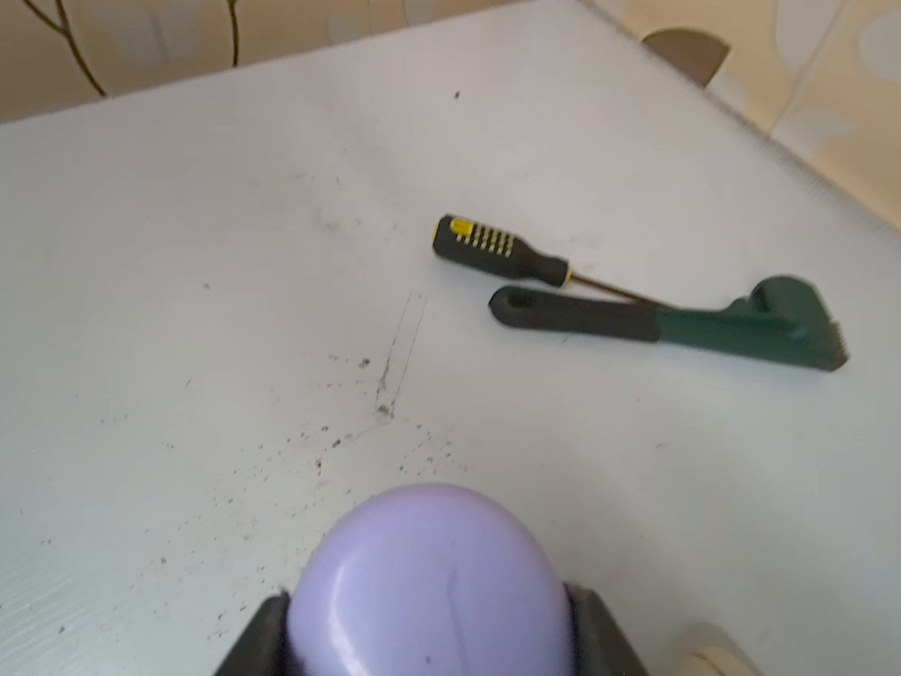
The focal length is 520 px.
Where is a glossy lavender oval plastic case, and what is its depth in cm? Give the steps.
Position in the image: (430, 615)
Edges: (289, 646), (573, 646)
Span in the image = 573 - 289 = 284 px
Actual span ≈ 4.5 cm
Depth = focal length · actual span / span in the image = 520 · 4.5 / 284 = 8.2 cm
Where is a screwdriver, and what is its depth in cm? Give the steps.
Position in the image: (471, 244)
Edges: (435, 232), (664, 305)
Span in the image = √((664 - 435)² + (305 - 232)²) = 240 px
Actual span ≈ 15.8 cm
Depth = focal length · actual span / span in the image = 520 · 15.8 / 240 = 34.2 cm
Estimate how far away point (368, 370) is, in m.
0.308
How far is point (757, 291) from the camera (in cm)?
35.4
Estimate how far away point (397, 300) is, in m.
0.339
